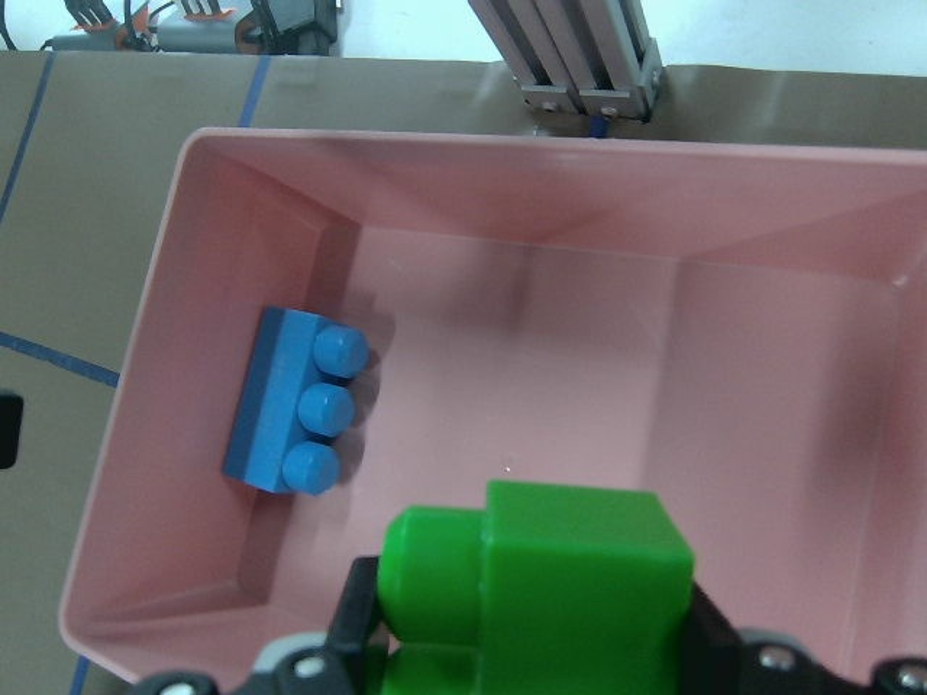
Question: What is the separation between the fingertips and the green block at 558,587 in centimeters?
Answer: 3.8 centimetres

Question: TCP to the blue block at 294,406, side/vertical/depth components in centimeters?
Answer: 10.3 centimetres left; 0.5 centimetres up; 19.5 centimetres forward

